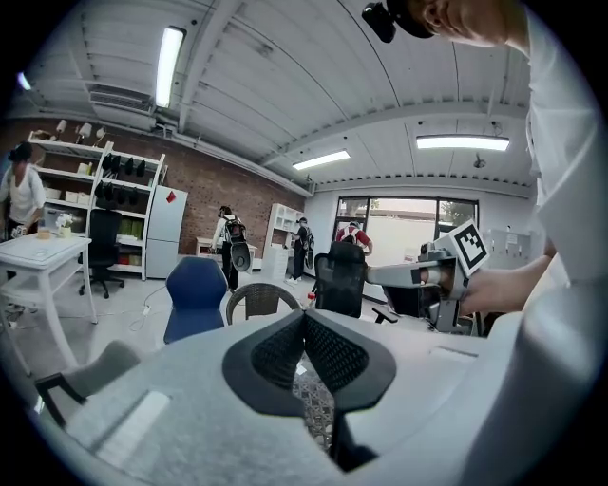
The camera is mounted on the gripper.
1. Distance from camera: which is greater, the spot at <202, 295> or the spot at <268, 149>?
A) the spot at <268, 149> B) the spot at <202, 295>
A
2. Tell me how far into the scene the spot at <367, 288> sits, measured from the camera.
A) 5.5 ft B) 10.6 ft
B
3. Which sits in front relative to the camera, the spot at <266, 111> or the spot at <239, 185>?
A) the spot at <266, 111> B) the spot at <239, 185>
A
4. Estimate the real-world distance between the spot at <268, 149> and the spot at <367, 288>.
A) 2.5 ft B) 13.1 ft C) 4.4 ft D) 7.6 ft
B
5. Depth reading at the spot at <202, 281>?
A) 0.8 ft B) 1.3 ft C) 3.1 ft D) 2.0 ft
C
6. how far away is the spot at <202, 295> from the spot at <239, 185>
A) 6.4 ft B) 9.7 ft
B
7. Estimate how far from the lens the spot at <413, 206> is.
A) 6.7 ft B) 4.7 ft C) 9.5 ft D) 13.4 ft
C
